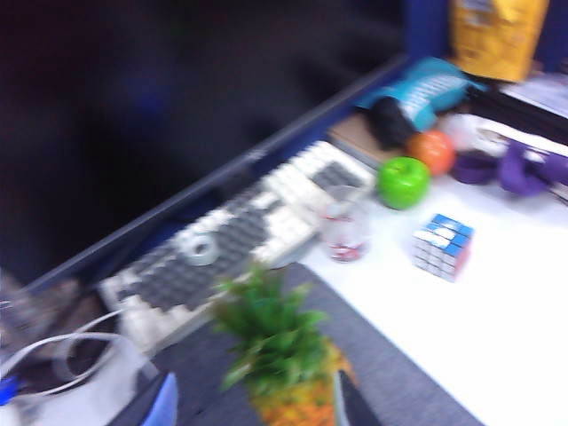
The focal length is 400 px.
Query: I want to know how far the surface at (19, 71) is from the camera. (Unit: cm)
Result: 32.9
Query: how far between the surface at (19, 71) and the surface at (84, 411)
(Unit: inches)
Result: 16.4
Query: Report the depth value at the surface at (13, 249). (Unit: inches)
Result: 15.7
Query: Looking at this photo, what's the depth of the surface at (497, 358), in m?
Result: 0.472
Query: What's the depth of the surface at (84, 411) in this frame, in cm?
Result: 51.7
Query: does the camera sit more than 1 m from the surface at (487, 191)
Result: nope
